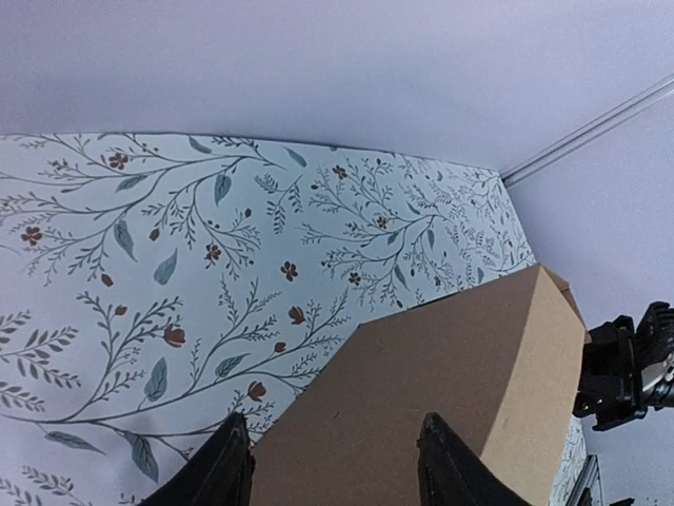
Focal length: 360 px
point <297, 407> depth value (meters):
0.25
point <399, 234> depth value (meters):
0.43
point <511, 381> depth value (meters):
0.14
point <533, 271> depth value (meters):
0.20
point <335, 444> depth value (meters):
0.18
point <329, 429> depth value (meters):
0.20
